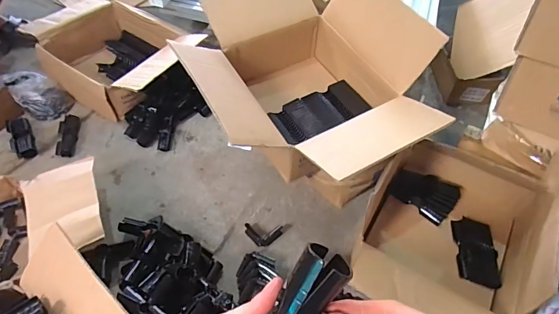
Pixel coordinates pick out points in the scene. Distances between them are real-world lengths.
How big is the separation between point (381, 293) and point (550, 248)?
0.864 feet

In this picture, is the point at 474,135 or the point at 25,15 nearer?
the point at 474,135

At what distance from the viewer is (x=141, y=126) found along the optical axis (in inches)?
40.51

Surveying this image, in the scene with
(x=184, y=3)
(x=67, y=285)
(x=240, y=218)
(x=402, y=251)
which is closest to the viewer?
(x=67, y=285)

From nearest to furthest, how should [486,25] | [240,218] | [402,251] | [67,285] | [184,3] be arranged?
[67,285] < [402,251] < [240,218] < [486,25] < [184,3]

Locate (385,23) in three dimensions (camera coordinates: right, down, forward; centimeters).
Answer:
(22.1, -27.9, 80.2)

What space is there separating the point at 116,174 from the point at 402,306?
881mm

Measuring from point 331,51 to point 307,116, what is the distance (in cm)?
19.2

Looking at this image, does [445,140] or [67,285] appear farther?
[445,140]

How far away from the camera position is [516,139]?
0.78 meters

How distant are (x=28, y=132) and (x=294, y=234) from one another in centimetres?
76.3

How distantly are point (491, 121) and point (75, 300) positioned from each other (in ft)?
2.81

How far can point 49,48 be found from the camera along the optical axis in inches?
43.98

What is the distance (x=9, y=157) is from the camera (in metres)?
1.01

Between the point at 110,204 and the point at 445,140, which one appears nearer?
the point at 110,204

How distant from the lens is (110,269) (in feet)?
2.60

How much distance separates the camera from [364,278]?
61.0 centimetres

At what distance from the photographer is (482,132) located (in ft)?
2.72

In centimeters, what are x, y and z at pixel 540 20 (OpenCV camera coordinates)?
(40.2, -21.1, 59.8)

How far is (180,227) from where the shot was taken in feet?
2.87

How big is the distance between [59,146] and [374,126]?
816 millimetres

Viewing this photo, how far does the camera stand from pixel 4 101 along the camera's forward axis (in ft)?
3.38

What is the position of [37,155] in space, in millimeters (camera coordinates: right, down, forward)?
(-641, -5, 998)
